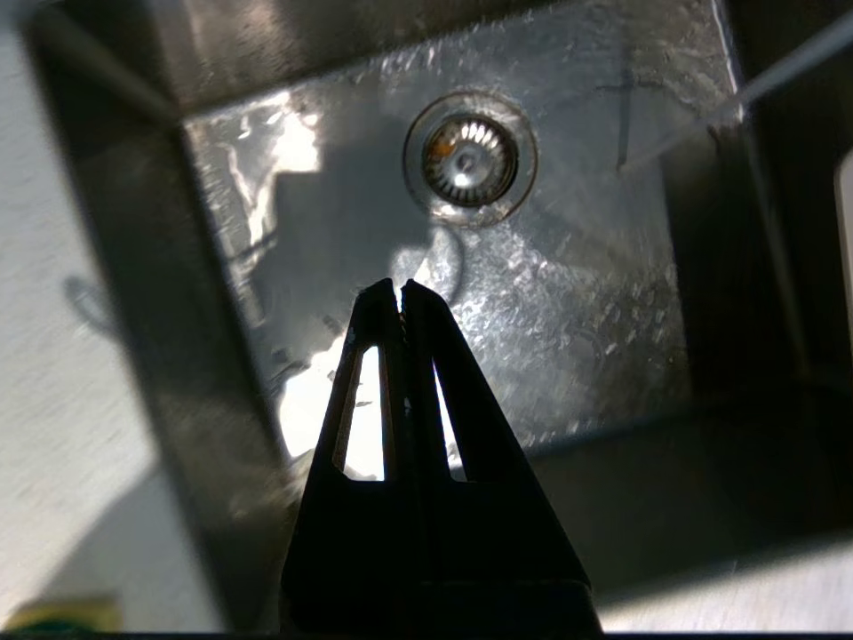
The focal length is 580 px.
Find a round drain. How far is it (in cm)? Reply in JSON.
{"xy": [469, 145], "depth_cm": 52.7}
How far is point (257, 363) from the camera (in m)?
0.525
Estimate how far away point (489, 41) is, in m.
0.511
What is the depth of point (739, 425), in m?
0.472
